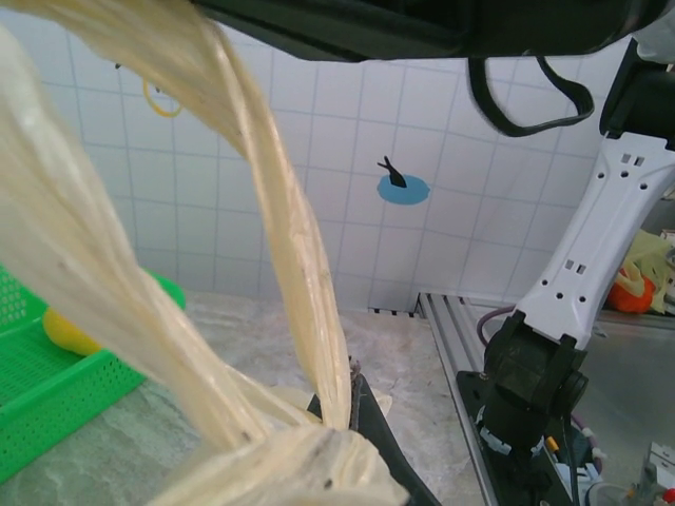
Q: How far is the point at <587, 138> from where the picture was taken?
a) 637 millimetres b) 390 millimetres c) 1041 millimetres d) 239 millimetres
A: a) 637 millimetres
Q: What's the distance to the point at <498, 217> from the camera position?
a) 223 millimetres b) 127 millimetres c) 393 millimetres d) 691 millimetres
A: d) 691 millimetres
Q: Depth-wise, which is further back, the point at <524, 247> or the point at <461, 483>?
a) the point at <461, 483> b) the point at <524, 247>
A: b) the point at <524, 247>
